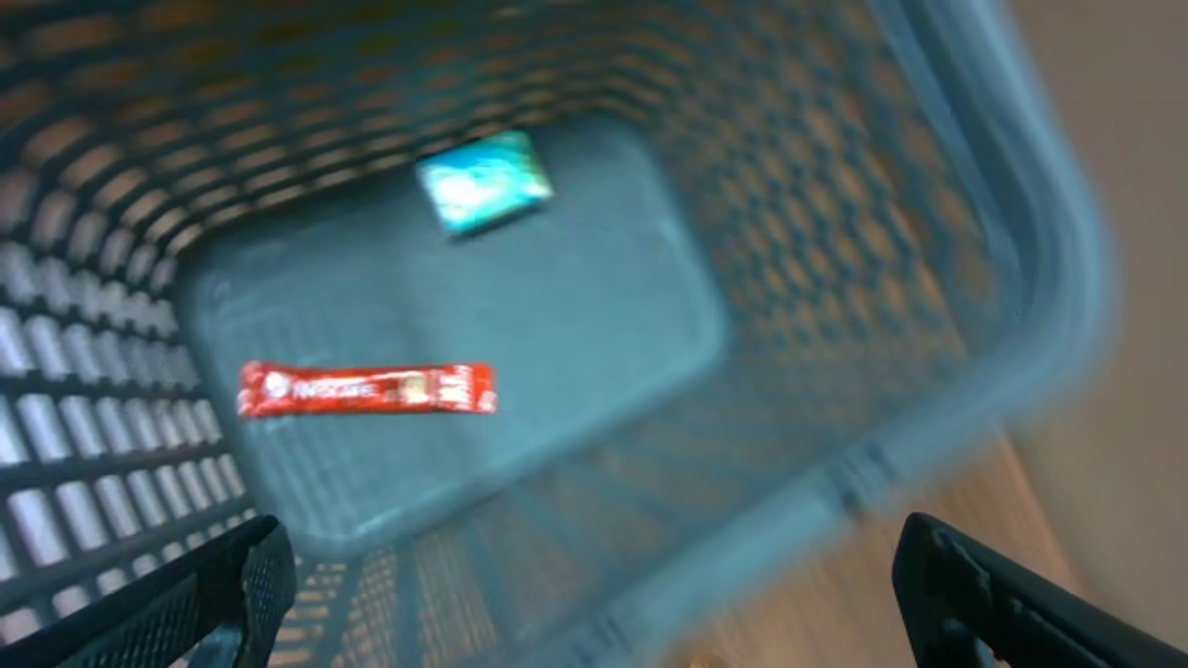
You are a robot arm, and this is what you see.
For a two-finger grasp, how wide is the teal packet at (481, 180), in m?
0.079
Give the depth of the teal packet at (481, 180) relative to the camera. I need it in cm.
41.9
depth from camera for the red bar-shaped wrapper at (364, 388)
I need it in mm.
397
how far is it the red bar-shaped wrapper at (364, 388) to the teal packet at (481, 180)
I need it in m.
0.162
